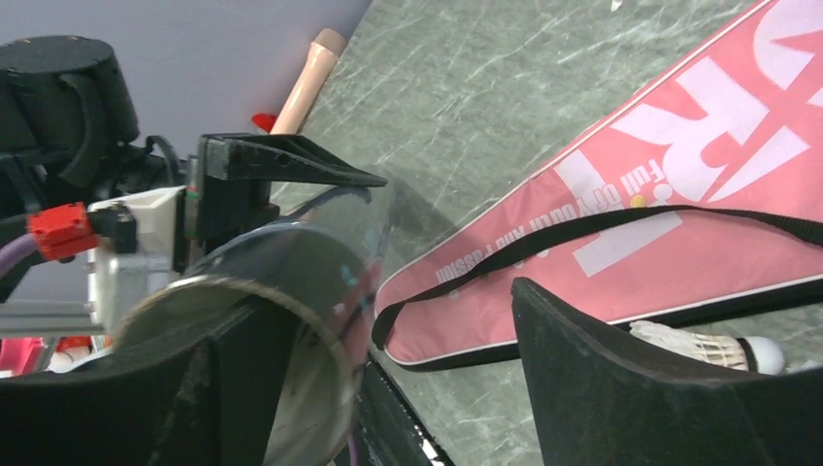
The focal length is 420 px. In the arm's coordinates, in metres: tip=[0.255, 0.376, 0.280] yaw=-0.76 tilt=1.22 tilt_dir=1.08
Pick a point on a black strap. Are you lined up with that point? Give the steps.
Black strap: at (576, 228)
Going straight down, the gripper lands at: (593, 317)
Gap right in the image ≈ -0.004 m
Gap up in the image ≈ 0.074 m
Image right, in the arm's axes = (cos(yaw), sin(yaw)) = (cos(-0.76), sin(-0.76)) = (0.725, -0.689)
Image up, in the arm's axes = (-sin(yaw), cos(yaw)) = (0.689, 0.725)
Move = gap right * image right + gap up * image up = -0.004 * (0.725, -0.689) + 0.074 * (0.689, 0.725) = (0.048, 0.056) m
Target = tip + move = (0.255, 0.376) + (0.048, 0.056) = (0.303, 0.432) m
Length of the move = sqrt(0.048^2 + 0.056^2) = 0.074 m
Lined up (within 0.02 m)? 0.074 >= 0.02, so no
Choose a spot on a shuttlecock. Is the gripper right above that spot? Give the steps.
Shuttlecock: at (749, 353)
Going straight down, the gripper lands at: (593, 317)
Gap right in the image ≈ 0.100 m
Gap up in the image ≈ -0.028 m
Image right, in the arm's axes = (cos(yaw), sin(yaw)) = (cos(-0.76), sin(-0.76)) = (0.725, -0.689)
Image up, in the arm's axes = (-sin(yaw), cos(yaw)) = (0.689, 0.725)
Move = gap right * image right + gap up * image up = 0.100 * (0.725, -0.689) + (-0.028) * (0.689, 0.725) = (0.053, -0.089) m
Target = tip + move = (0.255, 0.376) + (0.053, -0.089) = (0.308, 0.287) m
Length of the move = sqrt(0.053^2 + (-0.089)^2) = 0.104 m
Lined up (within 0.02 m)? 0.104 >= 0.02, so no
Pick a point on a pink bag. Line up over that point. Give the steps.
Pink bag: at (709, 145)
Going straight down, the gripper lands at: (593, 317)
Gap right in the image ≈ 0.100 m
Gap up in the image ≈ 0.124 m
Image right, in the arm's axes = (cos(yaw), sin(yaw)) = (cos(-0.76), sin(-0.76)) = (0.725, -0.689)
Image up, in the arm's axes = (-sin(yaw), cos(yaw)) = (0.689, 0.725)
Move = gap right * image right + gap up * image up = 0.100 * (0.725, -0.689) + 0.124 * (0.689, 0.725) = (0.158, 0.021) m
Target = tip + move = (0.255, 0.376) + (0.158, 0.021) = (0.413, 0.397) m
Length of the move = sqrt(0.158^2 + 0.021^2) = 0.159 m
Already lined up (within 0.02 m)? 0.159 >= 0.02, so no
